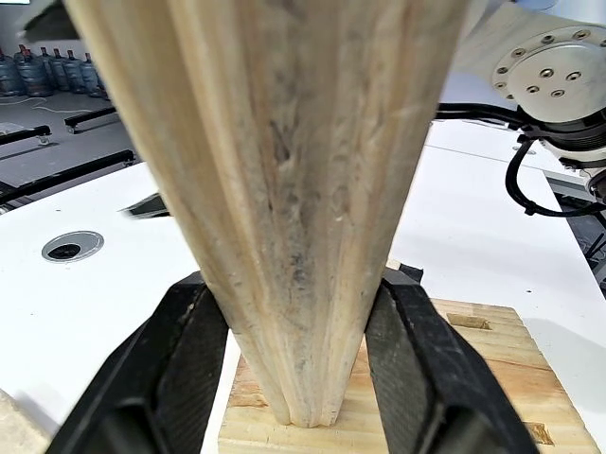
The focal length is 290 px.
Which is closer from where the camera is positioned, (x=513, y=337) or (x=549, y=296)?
(x=513, y=337)

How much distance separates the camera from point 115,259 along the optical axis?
28.3 centimetres

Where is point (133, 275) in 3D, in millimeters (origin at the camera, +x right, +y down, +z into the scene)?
(-159, 27, 271)

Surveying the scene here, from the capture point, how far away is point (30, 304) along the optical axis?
23.2 centimetres

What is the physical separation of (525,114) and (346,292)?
214 mm

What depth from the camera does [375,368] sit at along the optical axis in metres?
0.076

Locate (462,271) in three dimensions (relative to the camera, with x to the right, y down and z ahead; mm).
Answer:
(185, 29, 334)

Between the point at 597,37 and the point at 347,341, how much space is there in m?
0.180

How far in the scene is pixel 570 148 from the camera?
197mm

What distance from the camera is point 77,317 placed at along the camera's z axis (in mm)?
231

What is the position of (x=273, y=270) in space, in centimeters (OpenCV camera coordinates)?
(-0.6, 0.5, 6.1)

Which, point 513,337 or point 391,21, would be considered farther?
point 513,337

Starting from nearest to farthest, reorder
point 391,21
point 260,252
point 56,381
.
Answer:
point 391,21 < point 260,252 < point 56,381

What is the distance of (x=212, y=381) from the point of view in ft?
0.239

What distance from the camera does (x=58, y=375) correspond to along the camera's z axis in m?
0.194

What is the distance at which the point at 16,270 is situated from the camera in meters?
0.254

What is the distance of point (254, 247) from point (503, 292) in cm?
35.0

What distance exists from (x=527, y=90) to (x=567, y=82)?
1.8cm

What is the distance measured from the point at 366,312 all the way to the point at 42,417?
21.9cm

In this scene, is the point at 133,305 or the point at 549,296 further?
the point at 549,296

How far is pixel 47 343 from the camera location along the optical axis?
0.690 ft

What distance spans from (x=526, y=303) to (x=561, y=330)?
0.122 feet

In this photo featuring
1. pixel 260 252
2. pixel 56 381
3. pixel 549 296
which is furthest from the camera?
pixel 549 296
